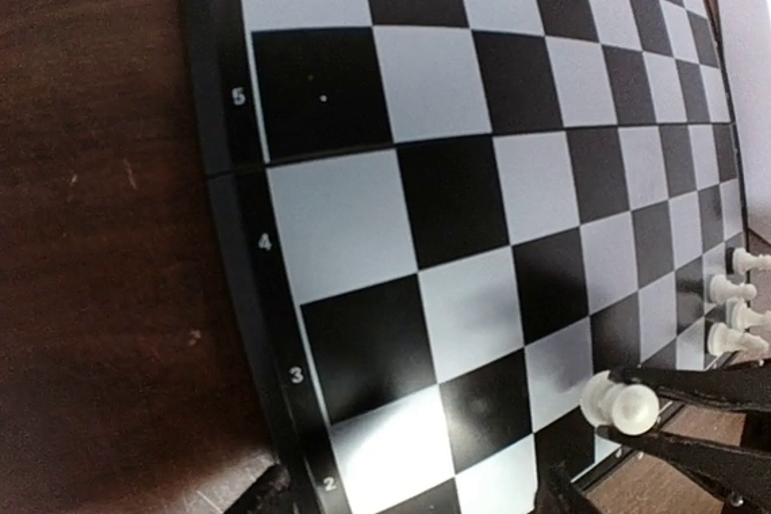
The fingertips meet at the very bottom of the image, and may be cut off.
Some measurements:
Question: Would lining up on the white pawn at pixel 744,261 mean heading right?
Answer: yes

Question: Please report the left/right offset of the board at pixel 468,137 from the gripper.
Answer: 14 mm right

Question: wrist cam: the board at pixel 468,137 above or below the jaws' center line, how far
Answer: 66 mm up

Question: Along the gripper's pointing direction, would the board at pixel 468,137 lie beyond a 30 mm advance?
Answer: yes

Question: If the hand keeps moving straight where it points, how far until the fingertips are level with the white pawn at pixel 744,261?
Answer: roughly 130 mm

